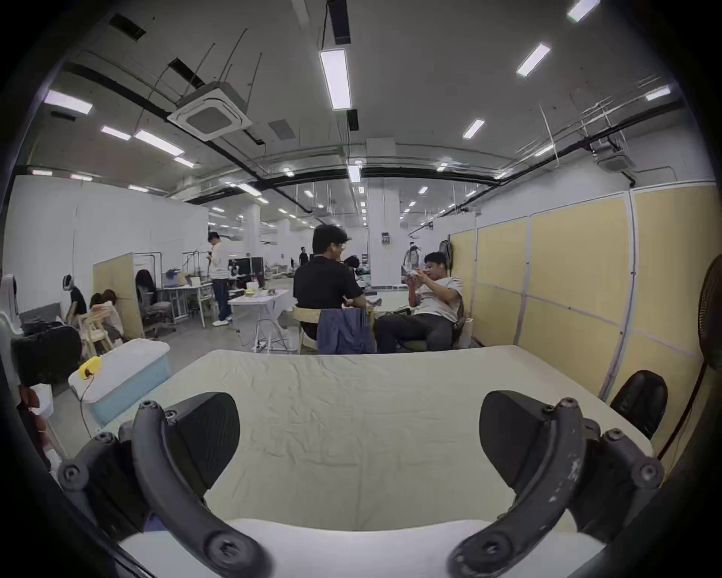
Question: What's the depth to the surface at (522, 251)?
Answer: 1.47 m

Question: What's the depth to the surface at (278, 163)?
Answer: 6.03 m

Question: What's the depth to the surface at (295, 156)?
Answer: 5.95 m

Question: What's the depth to the surface at (417, 333)?
Answer: 1.52 m

Question: What's the depth to the surface at (417, 127)?
Answer: 5.30 m

Question: What's the depth to the surface at (479, 275)?
Answer: 2.31 m

Question: Tell me the distance from the viewpoint to the surface at (182, 337).
Answer: 2.56 m

